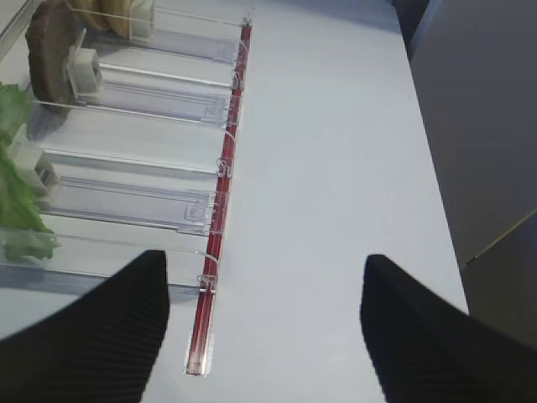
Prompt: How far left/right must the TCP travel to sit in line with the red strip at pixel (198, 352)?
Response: Left by 4.7 cm

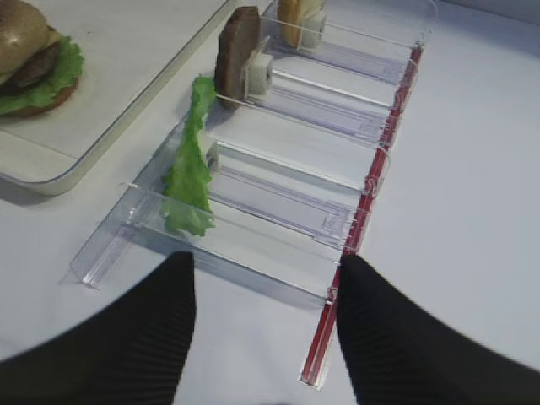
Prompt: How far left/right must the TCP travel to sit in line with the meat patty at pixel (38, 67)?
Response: Left by 20.5 cm

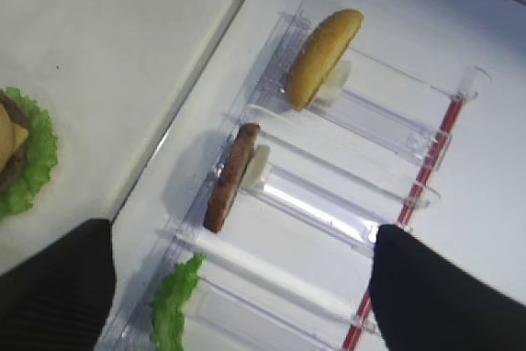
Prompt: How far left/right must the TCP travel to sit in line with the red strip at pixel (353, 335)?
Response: Right by 9.0 cm

